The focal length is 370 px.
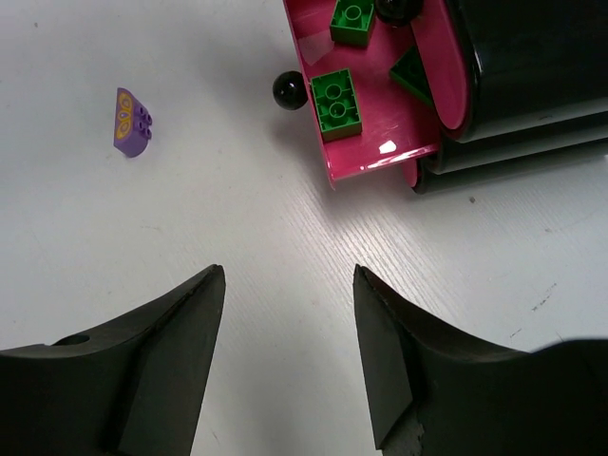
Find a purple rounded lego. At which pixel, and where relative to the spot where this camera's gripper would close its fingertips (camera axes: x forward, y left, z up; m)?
(132, 123), offset (0.218, 0.164, 0.126)

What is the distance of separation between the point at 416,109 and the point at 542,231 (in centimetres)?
17.2

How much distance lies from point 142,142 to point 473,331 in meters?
0.37

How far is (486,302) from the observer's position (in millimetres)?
337

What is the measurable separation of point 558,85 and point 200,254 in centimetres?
31.0

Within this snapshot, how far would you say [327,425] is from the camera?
33.1 cm

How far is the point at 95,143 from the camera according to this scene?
40.2 centimetres

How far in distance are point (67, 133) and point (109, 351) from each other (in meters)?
0.43

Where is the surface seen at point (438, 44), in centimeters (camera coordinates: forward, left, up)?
(21.3, -7.8, 11.0)

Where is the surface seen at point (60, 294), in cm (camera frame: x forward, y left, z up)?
(37.5, 24.9, -6.2)

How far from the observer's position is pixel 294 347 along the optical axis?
34.6cm

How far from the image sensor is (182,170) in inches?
15.23

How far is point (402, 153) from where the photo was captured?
0.29m

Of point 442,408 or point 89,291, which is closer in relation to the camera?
point 442,408

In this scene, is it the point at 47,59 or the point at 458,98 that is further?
the point at 47,59

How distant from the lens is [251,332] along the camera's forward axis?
13.84 inches

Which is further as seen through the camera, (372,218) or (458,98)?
(372,218)

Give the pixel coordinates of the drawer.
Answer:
[419,57]

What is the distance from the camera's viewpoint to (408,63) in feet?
0.96
